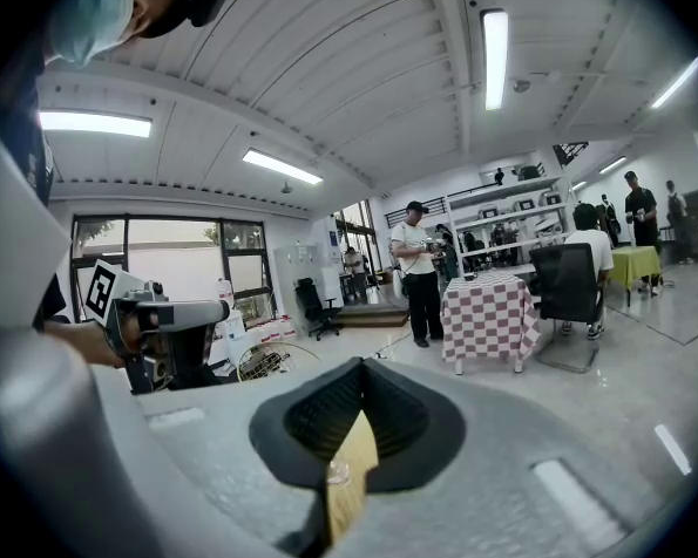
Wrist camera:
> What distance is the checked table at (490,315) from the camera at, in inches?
Estimated at 43.5in.
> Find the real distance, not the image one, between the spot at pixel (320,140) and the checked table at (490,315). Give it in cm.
Around 281.2cm, point to point.
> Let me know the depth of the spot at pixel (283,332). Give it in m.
It's 3.273m away.
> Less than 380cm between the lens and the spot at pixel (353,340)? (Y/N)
Y.
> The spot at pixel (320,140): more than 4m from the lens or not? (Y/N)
N.
